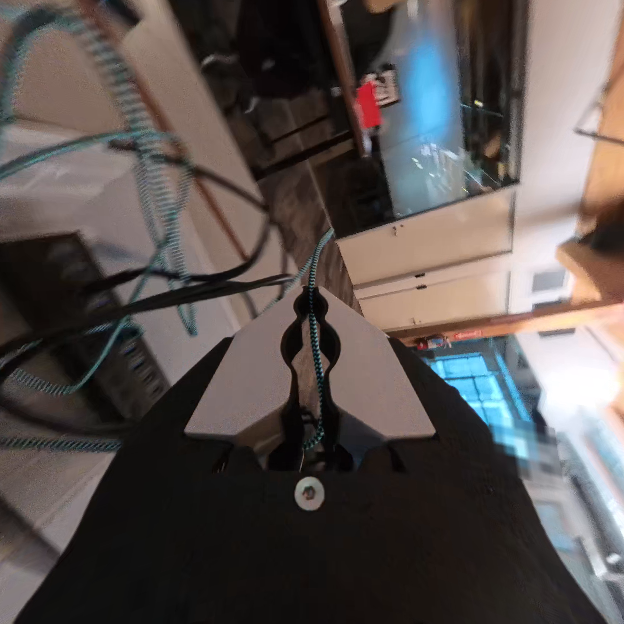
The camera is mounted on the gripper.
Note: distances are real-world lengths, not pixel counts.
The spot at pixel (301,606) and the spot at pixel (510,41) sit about 4.19 metres from each other.
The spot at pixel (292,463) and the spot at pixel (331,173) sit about 3.94 metres from each other.
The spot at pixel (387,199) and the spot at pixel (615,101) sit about 2.28 metres from each other.
